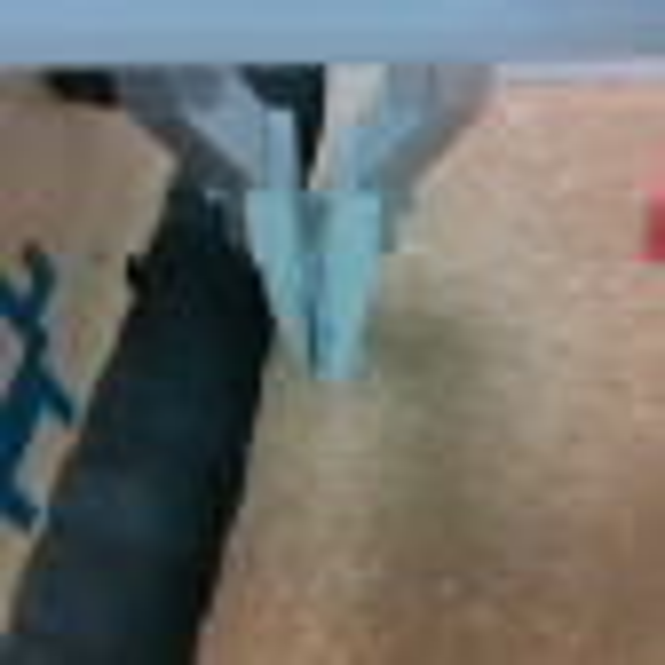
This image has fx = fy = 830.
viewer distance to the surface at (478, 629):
26.7 cm
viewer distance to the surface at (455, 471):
29.8 cm
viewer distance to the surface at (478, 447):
30.1 cm
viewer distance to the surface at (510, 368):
31.8 cm
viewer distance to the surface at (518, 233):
35.5 cm
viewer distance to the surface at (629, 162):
36.6 cm
